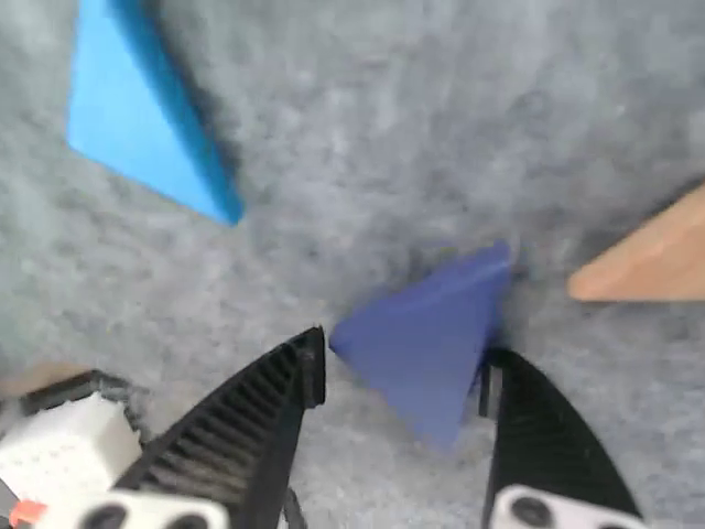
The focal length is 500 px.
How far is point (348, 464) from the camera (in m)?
0.165
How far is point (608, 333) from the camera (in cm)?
11.1
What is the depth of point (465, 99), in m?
0.087
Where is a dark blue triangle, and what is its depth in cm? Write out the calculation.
Position in the image: (430, 332)
Opposite edges: (364, 304), (485, 349)
Size in the image = sqrt((485 - 364)**2 + (349 - 304)**2) = 129 px
True size ~ 3.0 cm
Distance = focal length * true size / size in the image = 500 * 3.0 / 129 = 11.6 cm
